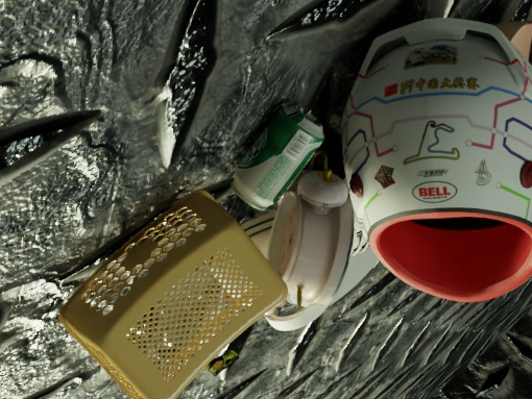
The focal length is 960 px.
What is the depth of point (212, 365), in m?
1.17
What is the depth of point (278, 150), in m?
0.91
